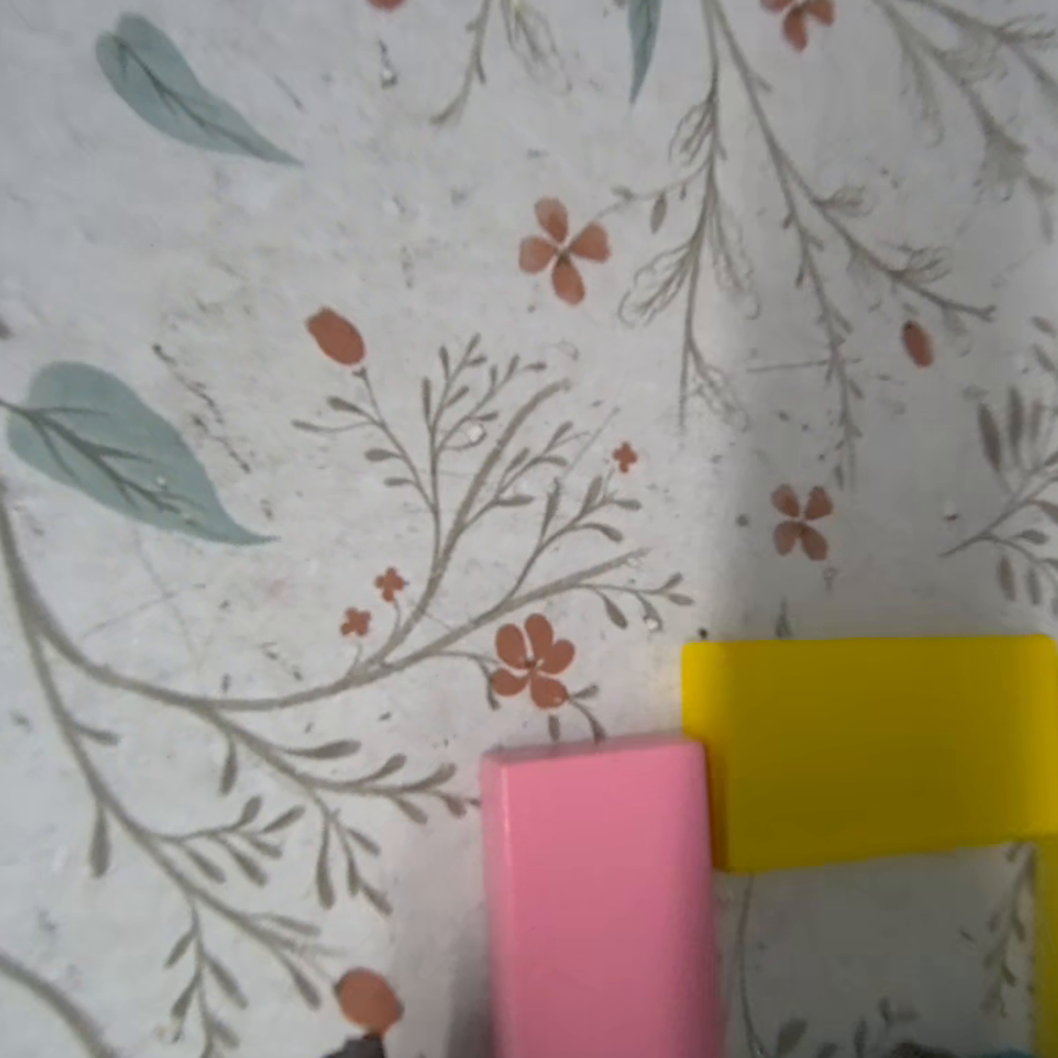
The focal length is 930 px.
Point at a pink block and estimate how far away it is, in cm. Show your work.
Position in the image: (603, 949)
Edge pixels: (494, 1018), (718, 1003)
Size in the image = sqrt((718 - 494)**2 + (1018 - 1003)**2) = 225 px
Actual size ~ 3.0 cm
Depth = focal length * actual size / size in the image = 930 * 3.0 / 225 = 12.4 cm
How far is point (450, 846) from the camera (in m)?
0.128
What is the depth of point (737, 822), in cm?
12.8
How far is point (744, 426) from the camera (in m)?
0.150
